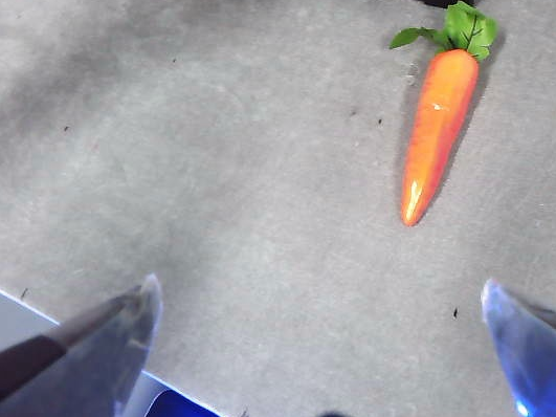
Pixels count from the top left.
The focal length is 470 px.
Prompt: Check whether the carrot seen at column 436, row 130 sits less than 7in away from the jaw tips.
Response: no

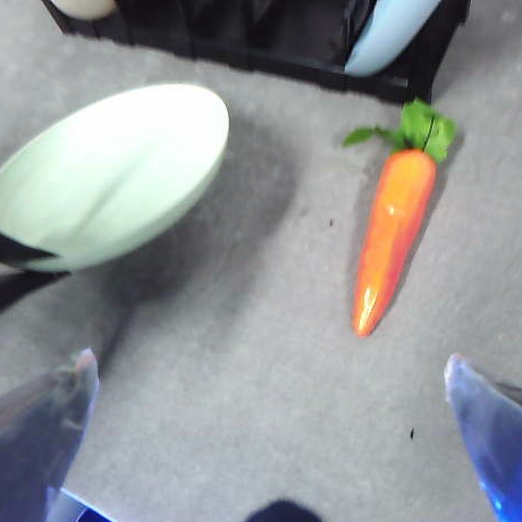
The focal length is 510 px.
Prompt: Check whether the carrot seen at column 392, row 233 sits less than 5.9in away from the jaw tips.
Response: no

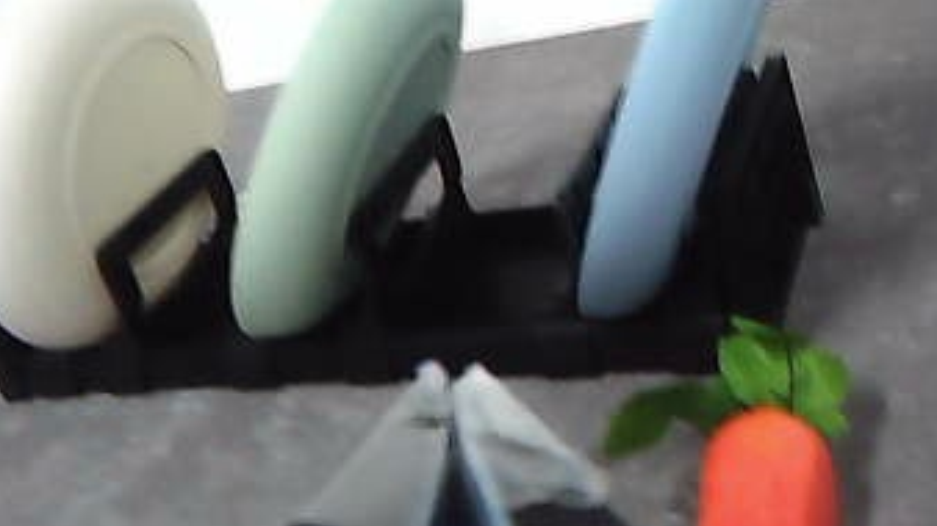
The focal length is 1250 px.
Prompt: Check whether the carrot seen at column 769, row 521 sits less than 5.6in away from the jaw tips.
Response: no

